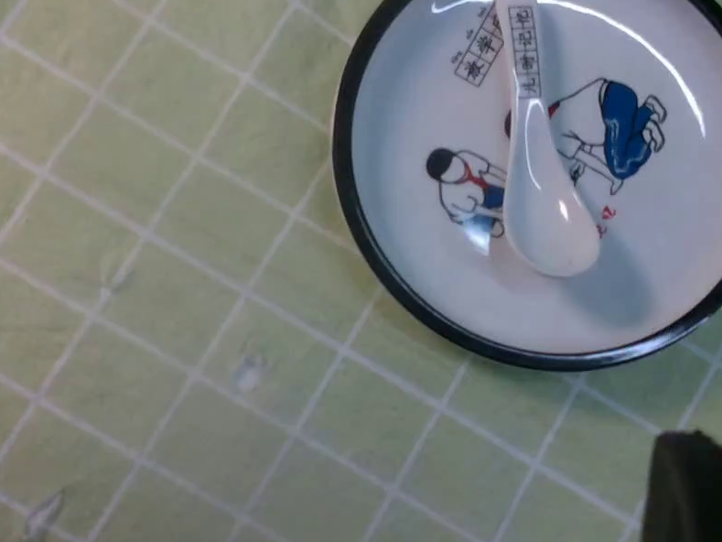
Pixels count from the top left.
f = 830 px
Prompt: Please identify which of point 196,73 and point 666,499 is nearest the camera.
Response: point 666,499

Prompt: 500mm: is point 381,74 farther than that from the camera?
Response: No

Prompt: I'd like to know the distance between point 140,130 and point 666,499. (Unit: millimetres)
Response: 308

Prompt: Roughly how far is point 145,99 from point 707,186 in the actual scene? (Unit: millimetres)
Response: 245

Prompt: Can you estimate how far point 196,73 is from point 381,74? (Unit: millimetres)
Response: 79

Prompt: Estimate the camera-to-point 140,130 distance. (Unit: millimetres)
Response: 358

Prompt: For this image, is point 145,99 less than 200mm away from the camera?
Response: No

